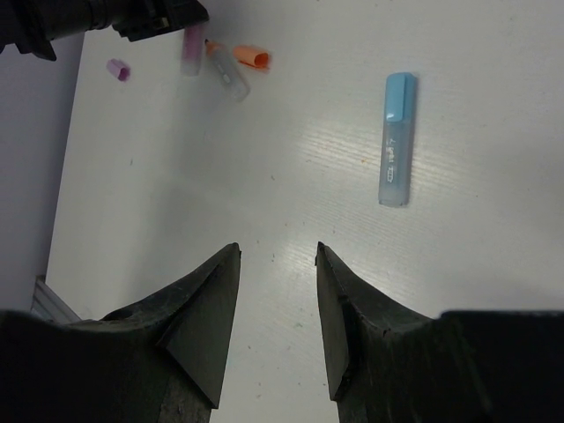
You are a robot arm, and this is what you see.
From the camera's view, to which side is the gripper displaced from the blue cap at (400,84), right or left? Left.
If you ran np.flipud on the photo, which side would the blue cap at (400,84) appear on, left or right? Right.
